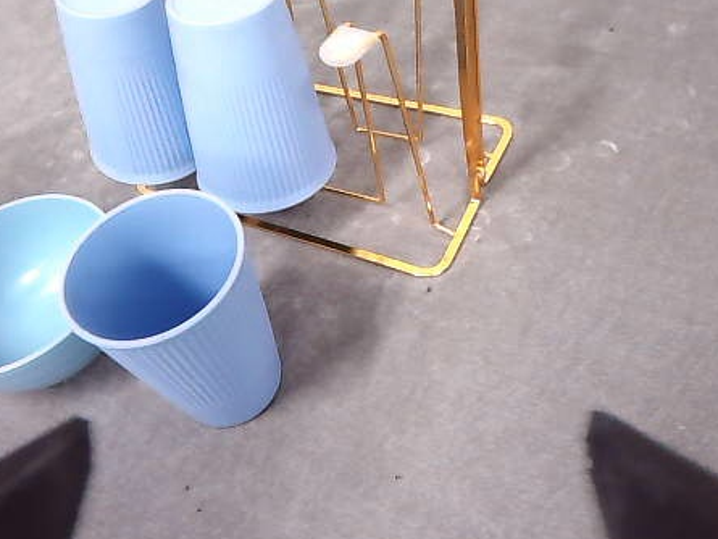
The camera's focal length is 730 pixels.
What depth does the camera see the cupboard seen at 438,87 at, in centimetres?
49.9

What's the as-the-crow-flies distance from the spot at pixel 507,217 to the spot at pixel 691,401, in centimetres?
13.9

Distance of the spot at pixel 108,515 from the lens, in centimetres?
35.7

